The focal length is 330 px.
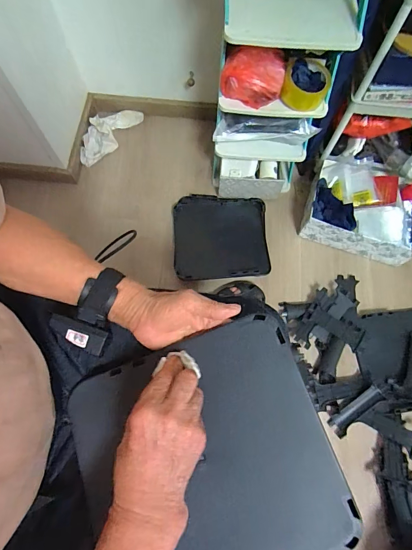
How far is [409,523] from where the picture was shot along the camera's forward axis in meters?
0.694

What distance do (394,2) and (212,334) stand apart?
28.72 inches

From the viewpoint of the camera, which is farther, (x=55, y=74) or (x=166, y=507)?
(x=55, y=74)

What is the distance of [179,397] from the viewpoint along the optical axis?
1.015 feet

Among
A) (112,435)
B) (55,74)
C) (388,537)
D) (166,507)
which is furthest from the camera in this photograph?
(55,74)

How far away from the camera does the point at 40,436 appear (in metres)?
0.315

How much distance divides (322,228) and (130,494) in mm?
742

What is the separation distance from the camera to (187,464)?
0.299m

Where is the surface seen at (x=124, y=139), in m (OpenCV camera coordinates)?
(-0.265, -0.443, 1.042)

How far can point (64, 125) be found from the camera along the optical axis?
1.049m

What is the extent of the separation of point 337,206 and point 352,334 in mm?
326

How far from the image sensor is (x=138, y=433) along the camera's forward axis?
0.292m

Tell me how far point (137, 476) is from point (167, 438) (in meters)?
0.039

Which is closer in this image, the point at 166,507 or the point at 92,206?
the point at 166,507

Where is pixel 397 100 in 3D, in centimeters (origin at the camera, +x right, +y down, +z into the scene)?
(43.1, -39.4, 71.4)

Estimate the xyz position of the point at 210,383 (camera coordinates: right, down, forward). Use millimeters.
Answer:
(5, 122, 378)

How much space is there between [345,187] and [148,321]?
0.737 m

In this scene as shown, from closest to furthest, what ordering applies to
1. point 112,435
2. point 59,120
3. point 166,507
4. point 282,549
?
point 166,507
point 282,549
point 112,435
point 59,120

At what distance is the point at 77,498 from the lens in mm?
369

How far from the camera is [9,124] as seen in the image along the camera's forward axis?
768 mm

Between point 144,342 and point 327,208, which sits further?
point 327,208

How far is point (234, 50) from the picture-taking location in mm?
617

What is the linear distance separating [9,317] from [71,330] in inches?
2.49
